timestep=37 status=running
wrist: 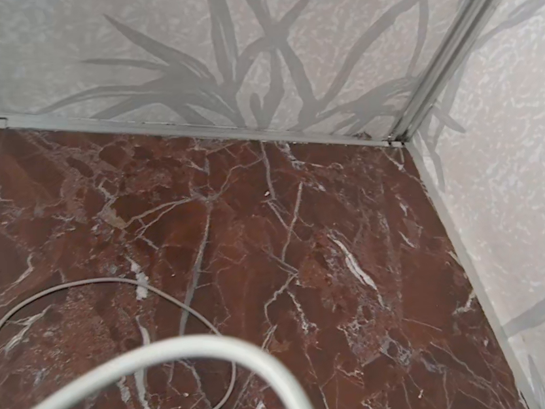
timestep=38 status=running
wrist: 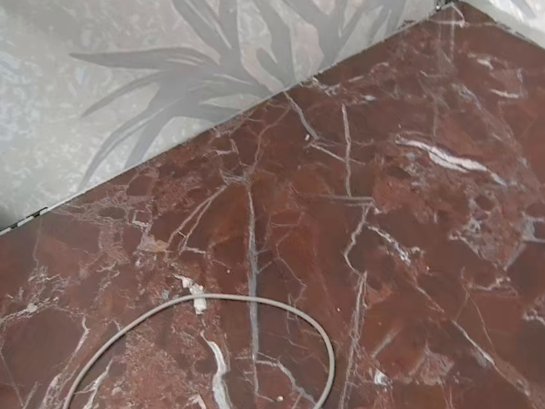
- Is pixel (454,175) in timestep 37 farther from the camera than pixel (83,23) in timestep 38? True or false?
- True.
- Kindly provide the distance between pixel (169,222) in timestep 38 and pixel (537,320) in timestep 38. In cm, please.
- 36.8 cm.
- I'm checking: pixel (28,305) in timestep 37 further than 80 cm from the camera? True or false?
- False.
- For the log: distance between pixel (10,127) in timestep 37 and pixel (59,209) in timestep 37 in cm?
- 17.2 cm.
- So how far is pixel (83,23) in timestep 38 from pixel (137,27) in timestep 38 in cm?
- 5.8 cm.
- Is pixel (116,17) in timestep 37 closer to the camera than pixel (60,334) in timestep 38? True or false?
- False.
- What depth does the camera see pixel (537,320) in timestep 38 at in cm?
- 31.7 cm.
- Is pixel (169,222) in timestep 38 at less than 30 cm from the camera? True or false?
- False.
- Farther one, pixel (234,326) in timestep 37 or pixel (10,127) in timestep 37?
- Pixel (10,127) in timestep 37.
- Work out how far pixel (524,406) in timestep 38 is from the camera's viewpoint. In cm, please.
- 28.3 cm.
